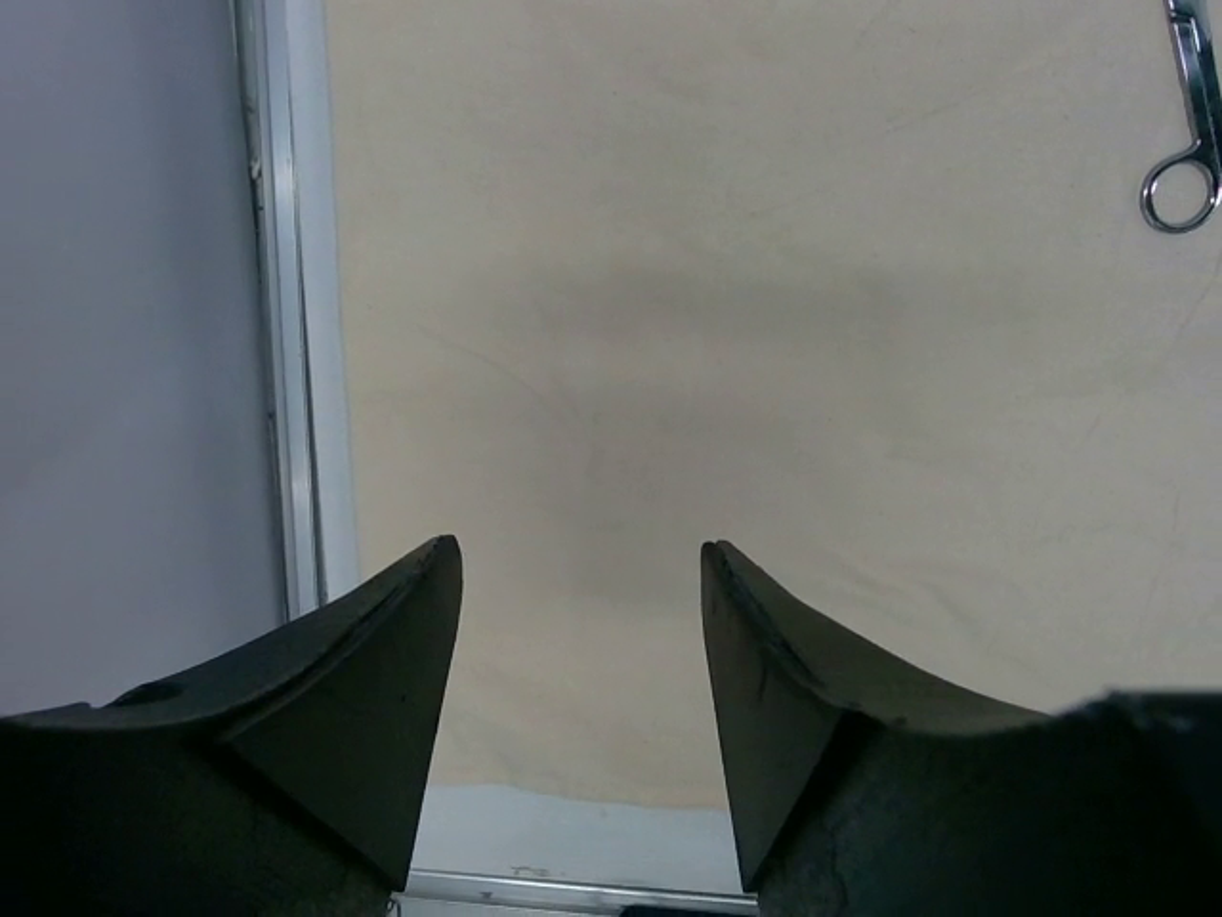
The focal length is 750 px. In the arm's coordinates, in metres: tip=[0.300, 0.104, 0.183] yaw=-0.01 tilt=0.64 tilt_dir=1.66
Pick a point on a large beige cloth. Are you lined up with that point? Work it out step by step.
Large beige cloth: pixel (804, 281)
Spot straight below the gripper: (630, 412)
Error right in the picture ≈ 0.066 m
Error up in the picture ≈ 0.053 m
Picture right, in the arm's axes = (cos(yaw), sin(yaw)) = (cos(-0.01), sin(-0.01)) = (1.000, -0.010)
Picture up, in the arm's axes = (-sin(yaw), cos(yaw)) = (0.010, 1.000)
Move = error right · picture right + error up · picture up = 0.066 · (1.000, -0.010) + 0.053 · (0.010, 1.000) = (0.067, 0.052) m
Target = tip + move = (0.300, 0.104) + (0.067, 0.052) = (0.367, 0.156) m
Length of the move = √(0.067² + 0.052²) = 0.085 m
Lined up (within 0.02 m)? 0.085 ≥ 0.02, so no
